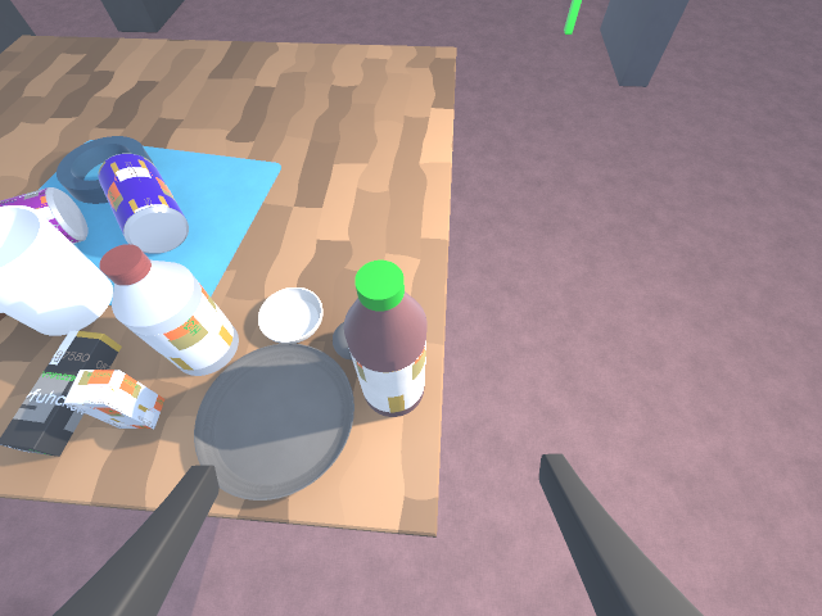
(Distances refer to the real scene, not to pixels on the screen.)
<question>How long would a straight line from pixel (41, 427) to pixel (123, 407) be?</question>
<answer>Approx. 83 millimetres</answer>
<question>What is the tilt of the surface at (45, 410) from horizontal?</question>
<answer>Approx. 0 deg</answer>
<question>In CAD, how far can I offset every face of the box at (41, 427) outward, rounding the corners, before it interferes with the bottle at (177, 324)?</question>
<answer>Approx. 57 millimetres</answer>
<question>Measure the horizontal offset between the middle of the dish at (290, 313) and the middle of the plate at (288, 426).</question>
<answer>Approx. 107 millimetres</answer>
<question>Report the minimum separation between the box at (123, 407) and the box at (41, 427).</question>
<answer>Approx. 38 millimetres</answer>
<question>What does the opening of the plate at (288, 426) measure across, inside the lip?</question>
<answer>Approx. 143 millimetres</answer>
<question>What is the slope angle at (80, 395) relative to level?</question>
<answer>Approx. 1 deg</answer>
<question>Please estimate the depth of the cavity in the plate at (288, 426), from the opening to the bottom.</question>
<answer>Approx. 11 millimetres</answer>
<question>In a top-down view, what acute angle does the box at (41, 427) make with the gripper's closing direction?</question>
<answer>Approx. 81 deg</answer>
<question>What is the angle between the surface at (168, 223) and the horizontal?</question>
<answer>Approx. 90 deg</answer>
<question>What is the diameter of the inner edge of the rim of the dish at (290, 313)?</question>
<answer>Approx. 64 millimetres</answer>
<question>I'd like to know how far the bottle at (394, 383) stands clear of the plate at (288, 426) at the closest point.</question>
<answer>Approx. 9 millimetres</answer>
